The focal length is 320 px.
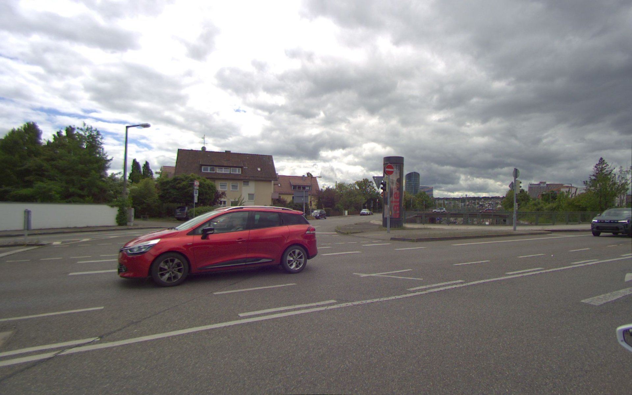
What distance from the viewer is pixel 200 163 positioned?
5261 centimetres

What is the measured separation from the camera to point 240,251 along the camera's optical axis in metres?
6.75

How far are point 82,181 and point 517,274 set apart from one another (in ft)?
91.8

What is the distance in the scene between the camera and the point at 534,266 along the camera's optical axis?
7.97 m

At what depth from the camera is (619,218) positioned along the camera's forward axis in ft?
59.7

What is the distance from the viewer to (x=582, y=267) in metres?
7.92

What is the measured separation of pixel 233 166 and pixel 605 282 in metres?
52.6

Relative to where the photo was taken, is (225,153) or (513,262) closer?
(513,262)

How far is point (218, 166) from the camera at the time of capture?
5518cm

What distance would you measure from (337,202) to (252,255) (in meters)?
71.2

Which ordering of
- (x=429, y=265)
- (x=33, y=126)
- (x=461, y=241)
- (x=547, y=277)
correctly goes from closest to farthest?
(x=547, y=277), (x=429, y=265), (x=461, y=241), (x=33, y=126)

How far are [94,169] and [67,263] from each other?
19.9m

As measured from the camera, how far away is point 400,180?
74.8ft

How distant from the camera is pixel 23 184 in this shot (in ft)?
89.4

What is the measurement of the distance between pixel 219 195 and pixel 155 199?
7.66 m

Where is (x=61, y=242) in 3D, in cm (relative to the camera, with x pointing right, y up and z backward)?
(-1023, -162, -1289)

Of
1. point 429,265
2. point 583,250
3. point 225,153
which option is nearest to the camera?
point 429,265

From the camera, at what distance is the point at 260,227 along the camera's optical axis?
290 inches

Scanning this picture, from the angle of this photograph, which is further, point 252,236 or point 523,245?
point 523,245

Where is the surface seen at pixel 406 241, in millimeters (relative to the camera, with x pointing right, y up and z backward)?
(3847, -1763, -14194)

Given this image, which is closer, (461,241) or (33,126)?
(461,241)

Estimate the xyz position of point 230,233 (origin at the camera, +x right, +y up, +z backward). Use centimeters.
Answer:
(-180, -65, -662)

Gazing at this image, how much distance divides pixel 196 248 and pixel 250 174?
49.5 m
